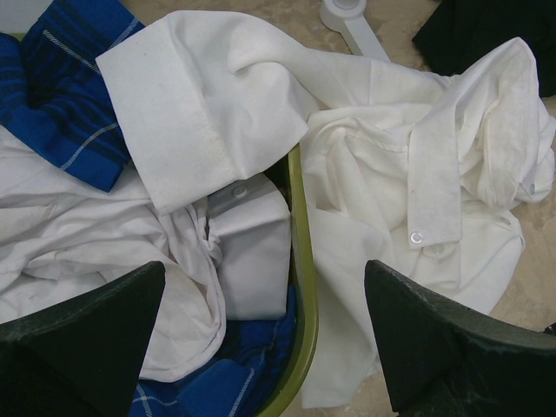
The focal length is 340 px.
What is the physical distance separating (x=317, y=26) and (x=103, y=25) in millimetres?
307

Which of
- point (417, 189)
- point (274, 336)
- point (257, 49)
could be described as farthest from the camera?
point (417, 189)

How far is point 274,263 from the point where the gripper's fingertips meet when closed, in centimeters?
10.9

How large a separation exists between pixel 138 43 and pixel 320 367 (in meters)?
0.29

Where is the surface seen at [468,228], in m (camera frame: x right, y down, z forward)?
(0.198, 0.018, 0.356)

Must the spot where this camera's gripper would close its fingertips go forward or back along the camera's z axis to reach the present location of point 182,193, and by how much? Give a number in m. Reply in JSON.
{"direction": "forward", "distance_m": 0.072}

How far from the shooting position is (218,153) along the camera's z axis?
223 millimetres

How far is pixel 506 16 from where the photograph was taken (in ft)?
1.41

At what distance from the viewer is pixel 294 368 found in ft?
0.66

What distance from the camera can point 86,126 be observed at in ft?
0.73

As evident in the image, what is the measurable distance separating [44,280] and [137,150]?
0.11 m

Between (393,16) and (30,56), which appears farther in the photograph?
(393,16)

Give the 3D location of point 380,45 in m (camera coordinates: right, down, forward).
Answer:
(0.125, -0.212, 0.429)

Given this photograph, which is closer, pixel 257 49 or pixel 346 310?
pixel 257 49

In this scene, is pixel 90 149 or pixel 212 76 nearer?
pixel 90 149

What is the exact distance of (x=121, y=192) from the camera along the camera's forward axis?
0.737ft

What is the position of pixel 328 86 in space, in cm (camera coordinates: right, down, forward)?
(3.9, -10.6, 28.7)

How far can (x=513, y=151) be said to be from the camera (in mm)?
318

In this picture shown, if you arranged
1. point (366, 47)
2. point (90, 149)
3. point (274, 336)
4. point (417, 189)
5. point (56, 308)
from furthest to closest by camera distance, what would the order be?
point (366, 47)
point (417, 189)
point (274, 336)
point (90, 149)
point (56, 308)

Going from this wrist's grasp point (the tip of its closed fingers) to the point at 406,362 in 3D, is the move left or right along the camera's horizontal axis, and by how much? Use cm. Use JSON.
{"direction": "right", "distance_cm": 4.6}

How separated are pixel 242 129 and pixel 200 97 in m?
0.03

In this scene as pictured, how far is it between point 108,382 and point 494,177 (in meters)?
0.36

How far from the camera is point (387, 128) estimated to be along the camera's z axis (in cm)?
30.0

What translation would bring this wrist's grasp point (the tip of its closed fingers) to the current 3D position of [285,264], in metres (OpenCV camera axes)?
(0.010, 0.015, 0.108)

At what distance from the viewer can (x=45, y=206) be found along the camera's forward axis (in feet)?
0.70

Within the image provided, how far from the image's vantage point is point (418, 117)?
32.8 centimetres

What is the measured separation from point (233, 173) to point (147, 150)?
5.7 centimetres
